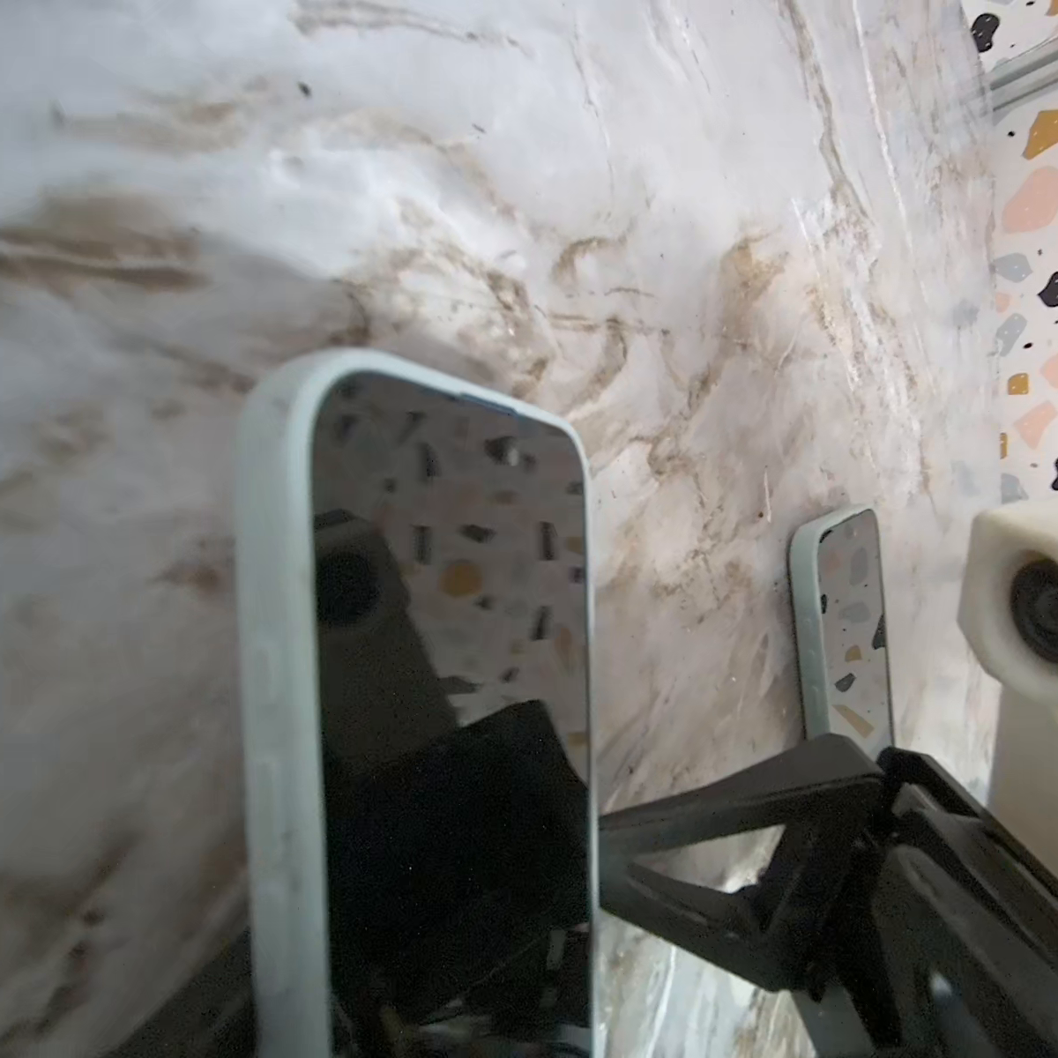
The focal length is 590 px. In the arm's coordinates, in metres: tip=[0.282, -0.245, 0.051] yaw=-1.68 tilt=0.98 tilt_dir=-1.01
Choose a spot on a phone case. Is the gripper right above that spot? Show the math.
Phone case: at (303, 997)
Going straight down, the gripper lands at: (465, 826)
Offset right in the image ≈ -0.045 m
Offset up in the image ≈ 0.002 m
Image right, in the arm's axes = (cos(yaw), sin(yaw)) = (cos(-1.68), sin(-1.68)) = (-0.109, -0.994)
Image up, in the arm's axes = (-sin(yaw), cos(yaw)) = (0.994, -0.109)
Move = offset right × image right + offset up × image up = -0.045 × (-0.109, -0.994) + 0.002 × (0.994, -0.109) = (0.007, 0.045) m
Goal = tip + move = (0.282, -0.245) + (0.007, 0.045) = (0.289, -0.200) m
Distance to move = √(0.007² + 0.045²) = 0.046 m
Lined up (within 0.02 m)? 0.046 ≥ 0.02, so no
